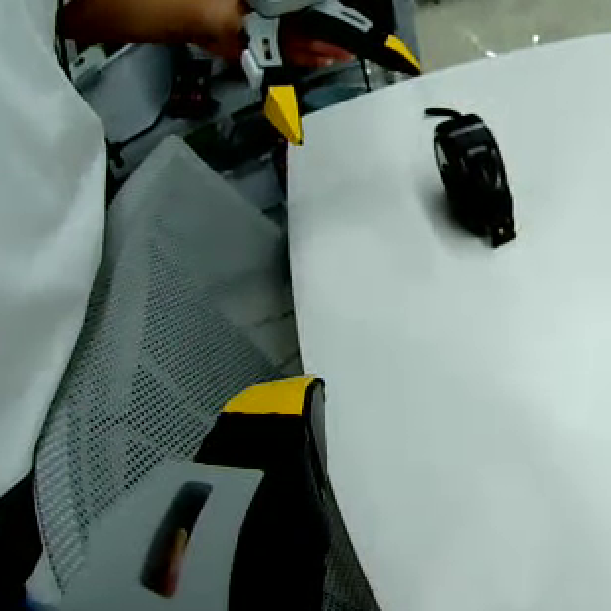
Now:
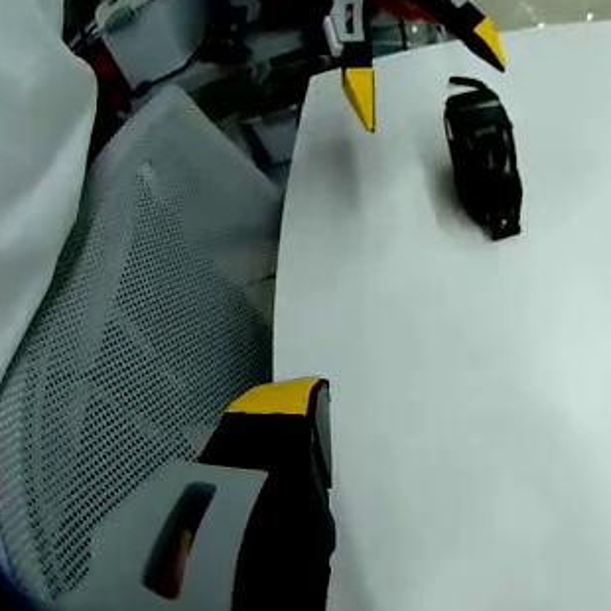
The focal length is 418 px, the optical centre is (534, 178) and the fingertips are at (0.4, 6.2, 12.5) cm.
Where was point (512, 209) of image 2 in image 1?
[506, 217]
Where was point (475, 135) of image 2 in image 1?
[468, 154]
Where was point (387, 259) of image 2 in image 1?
[393, 278]
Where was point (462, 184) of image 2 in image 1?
[455, 201]
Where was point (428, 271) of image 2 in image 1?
[437, 282]
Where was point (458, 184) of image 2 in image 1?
[451, 202]
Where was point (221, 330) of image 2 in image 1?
[247, 365]
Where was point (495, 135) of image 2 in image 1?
[486, 152]
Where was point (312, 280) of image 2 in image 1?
[330, 307]
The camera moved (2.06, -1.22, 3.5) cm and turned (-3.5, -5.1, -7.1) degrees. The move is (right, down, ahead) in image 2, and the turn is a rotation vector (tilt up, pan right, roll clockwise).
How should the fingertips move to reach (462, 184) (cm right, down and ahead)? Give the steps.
Match in image 1: (455, 201)
Lens distortion: small
Corrected for the turn = (455, 201) rotated by (3.5, 5.1, 7.1) degrees = (492, 168)
Disparity in x = 492 - 462 = 30 px
Pixels from centre = 492 - 534 = -42 px
Depth = (focal length · move right - pixels from centre · move ahead) / disparity = (418 · 2.06 - (-42) · 3.5) / 30 = (861.08 - (-147)) / 30 = 1008.08 / 30 = 33.6 cm
Right of the camera = (x - centre x) · depth / focal length = (462 - 534) · 33.6 / 418 = -5.8 cm
Down from the camera = (y - centre y) · depth / focal length = (184 - 178) · 33.6 / 418 = 0.5 cm
Offset = (right, down, depth) - fingertips = (-5.8, 0.5, 33.6) - (0.4, 6.2, 12.5) = (-6.2, -5.7, 21.1) cm
Is that point where the fingertips would close? no
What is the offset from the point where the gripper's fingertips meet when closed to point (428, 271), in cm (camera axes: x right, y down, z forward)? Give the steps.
Match in image 1: (437, 282)
Lens distortion: small
Corrected for the turn = (437, 282) rotated by (3.5, 5.1, 7.1) degrees = (466, 244)
Disparity in x = 466 - 428 = 38 px
Pixels from centre = 466 - 534 = -68 px
Depth = (focal length · move right - pixels from centre · move ahead) / disparity = (418 · 2.06 - (-68) · 3.5) / 38 = (861.08 - (-238)) / 38 = 1099.08 / 38 = 28.9 cm
Right of the camera ≈ -7.6 cm
Down from the camera ≈ 6.6 cm
Offset = (right, down, depth) - fingertips = (-7.6, 6.6, 28.9) - (0.4, 6.2, 12.5) = (-8.0, 0.4, 16.4) cm
Is that point where the fingertips would close? no
